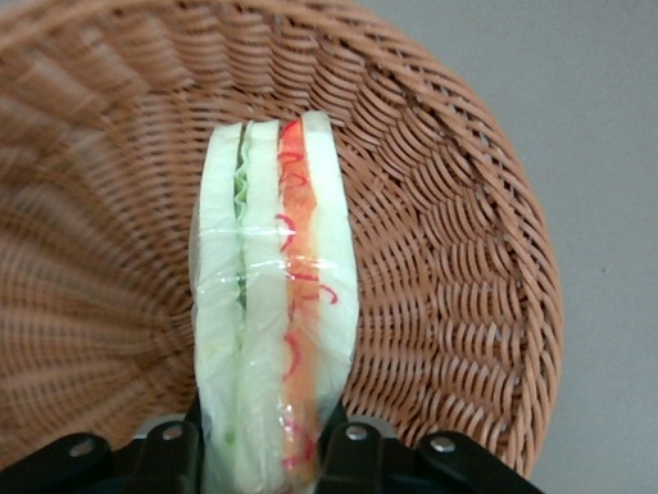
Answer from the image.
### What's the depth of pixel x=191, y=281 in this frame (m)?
Approximately 0.147 m.

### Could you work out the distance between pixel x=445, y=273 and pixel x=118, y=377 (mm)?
approx 165 mm

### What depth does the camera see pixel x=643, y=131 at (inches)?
The depth is 10.3 in.

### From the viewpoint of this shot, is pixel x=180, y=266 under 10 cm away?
no

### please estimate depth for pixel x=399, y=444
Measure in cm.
The depth is 12.1 cm.

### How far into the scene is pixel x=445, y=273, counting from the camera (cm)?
The depth is 24.0 cm.

